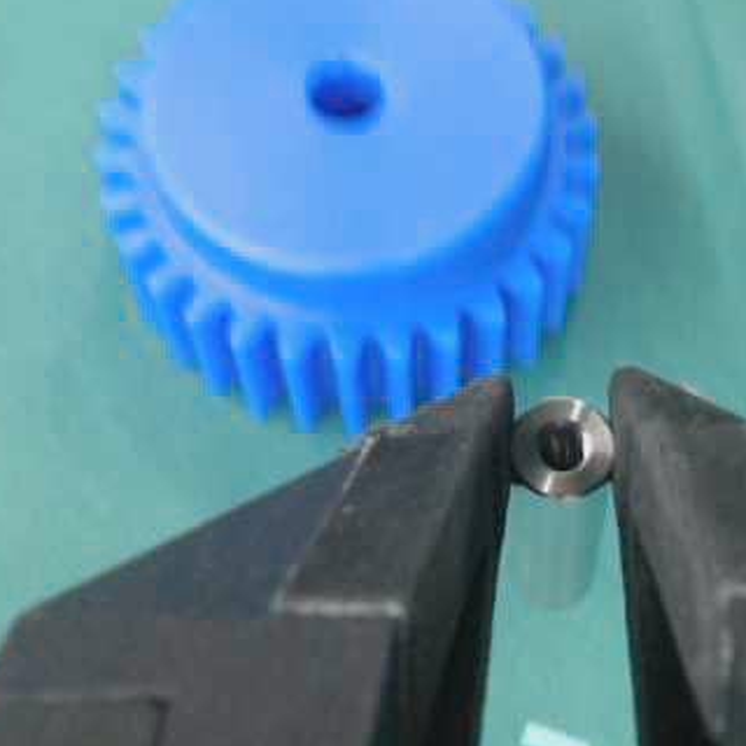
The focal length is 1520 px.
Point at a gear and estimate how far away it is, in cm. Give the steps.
Position in the image: (346, 157)
Edge pixels: (127, 269), (578, 77)
Apparent span = sqrt((578 - 127)^2 + (269 - 77)^2) = 490 px
Real span ≈ 7.8 cm
Distance from the camera = focal length * real span / apparent span = 1520 * 7.8 / 490 = 24.2 cm
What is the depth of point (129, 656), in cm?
8.2
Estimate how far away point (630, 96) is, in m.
0.31
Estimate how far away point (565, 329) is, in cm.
28.6
